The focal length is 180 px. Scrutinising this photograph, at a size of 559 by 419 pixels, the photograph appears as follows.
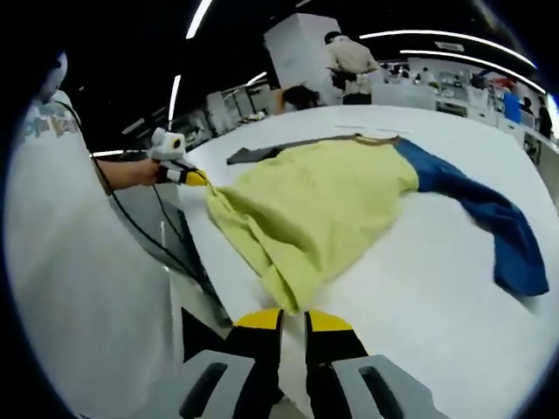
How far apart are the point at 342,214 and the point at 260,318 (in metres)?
0.148

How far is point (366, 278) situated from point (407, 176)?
0.160 metres

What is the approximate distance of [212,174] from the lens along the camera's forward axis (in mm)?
561

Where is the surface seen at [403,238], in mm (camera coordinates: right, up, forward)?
(112, -16, 154)

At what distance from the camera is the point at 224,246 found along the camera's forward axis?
0.241 m

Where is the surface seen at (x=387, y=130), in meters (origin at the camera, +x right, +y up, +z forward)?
(0.289, 0.266, 0.431)

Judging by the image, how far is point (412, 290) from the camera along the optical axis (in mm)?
116

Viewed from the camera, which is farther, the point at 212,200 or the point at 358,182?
the point at 212,200

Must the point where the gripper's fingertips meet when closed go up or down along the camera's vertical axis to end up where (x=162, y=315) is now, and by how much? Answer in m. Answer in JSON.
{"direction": "down", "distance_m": 0.085}

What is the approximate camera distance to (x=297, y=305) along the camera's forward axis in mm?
137

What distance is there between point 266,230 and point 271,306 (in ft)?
0.326

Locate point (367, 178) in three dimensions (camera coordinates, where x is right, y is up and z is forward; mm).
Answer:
(111, 61, 235)

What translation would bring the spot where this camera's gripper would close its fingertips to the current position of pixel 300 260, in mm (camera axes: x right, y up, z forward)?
(2, 19, 44)

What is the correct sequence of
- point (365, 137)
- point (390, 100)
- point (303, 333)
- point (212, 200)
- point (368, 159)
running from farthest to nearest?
point (390, 100) > point (365, 137) > point (212, 200) > point (368, 159) > point (303, 333)

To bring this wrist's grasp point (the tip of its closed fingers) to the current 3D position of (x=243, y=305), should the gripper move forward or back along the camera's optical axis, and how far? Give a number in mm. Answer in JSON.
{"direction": "forward", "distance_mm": 34}

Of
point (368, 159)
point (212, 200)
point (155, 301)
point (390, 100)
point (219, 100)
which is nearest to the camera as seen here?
point (155, 301)

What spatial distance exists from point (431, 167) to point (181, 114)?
19.310 ft

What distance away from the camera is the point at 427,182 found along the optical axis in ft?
0.665

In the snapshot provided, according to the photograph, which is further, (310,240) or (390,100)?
(390,100)

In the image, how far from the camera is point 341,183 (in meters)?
0.248

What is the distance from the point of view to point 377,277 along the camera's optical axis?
13.7 cm

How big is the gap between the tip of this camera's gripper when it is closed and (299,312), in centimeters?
1.8

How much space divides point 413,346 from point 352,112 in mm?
939

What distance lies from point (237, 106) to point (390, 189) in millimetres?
5443

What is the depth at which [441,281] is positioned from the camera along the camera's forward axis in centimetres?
10.7

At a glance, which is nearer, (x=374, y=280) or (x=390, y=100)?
(x=374, y=280)

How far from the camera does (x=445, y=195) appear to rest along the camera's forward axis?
0.565ft
